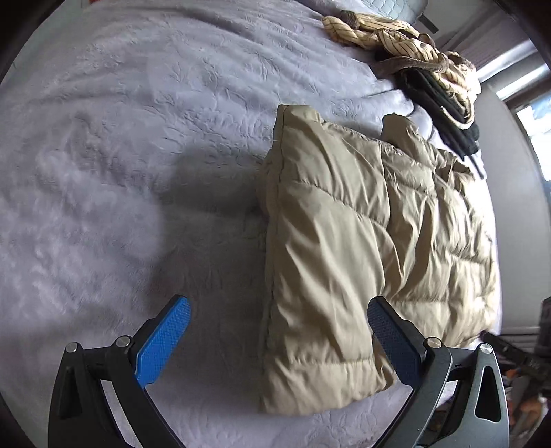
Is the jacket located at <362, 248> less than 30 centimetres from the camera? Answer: Yes
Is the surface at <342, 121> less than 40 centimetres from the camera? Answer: Yes
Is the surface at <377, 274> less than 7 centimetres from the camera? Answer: No
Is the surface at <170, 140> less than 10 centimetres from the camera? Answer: No
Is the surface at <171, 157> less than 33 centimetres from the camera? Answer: Yes
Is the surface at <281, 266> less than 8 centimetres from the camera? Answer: No
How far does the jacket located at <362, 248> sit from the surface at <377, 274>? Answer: 2.8 centimetres
